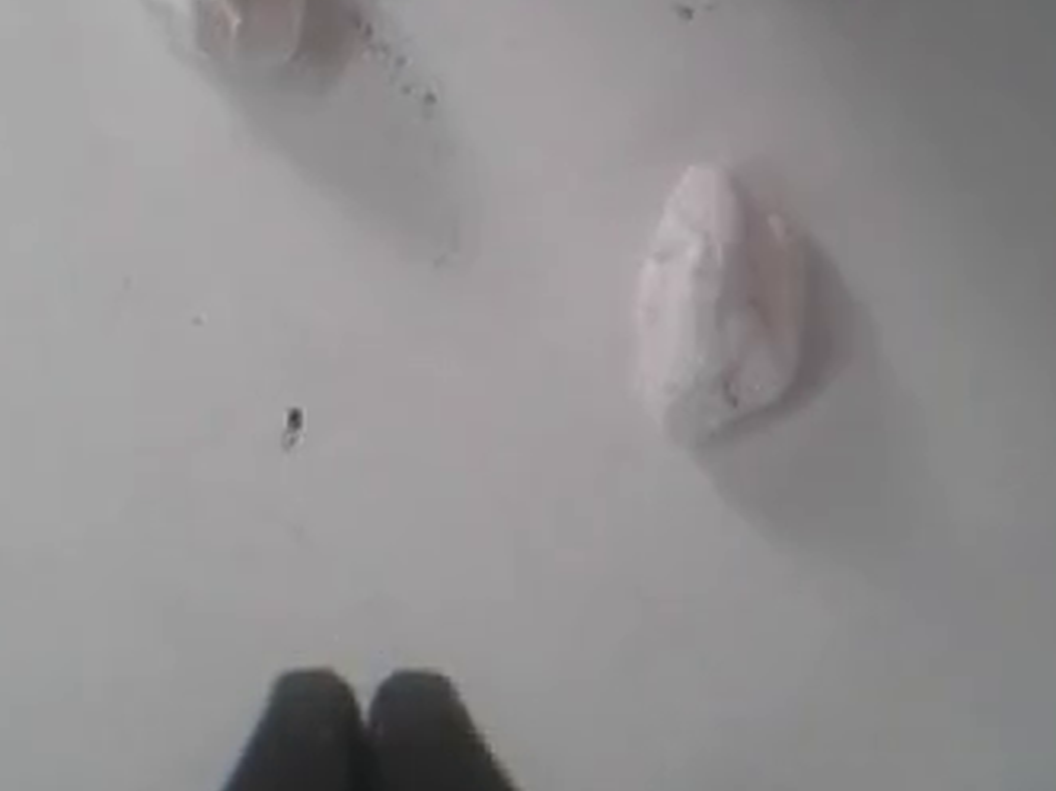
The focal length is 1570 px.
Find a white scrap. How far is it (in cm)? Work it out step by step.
Position in the image: (725, 272)
Opposite edges: (719, 170), (719, 432)
Apparent span = 432 - 170 = 262 px
Physical span ≈ 3.1 cm
Depth = focal length · physical span / apparent span = 1570 · 3.1 / 262 = 18.6 cm
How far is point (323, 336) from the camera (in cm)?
19.6
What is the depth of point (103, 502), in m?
0.21
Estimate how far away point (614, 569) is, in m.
0.19
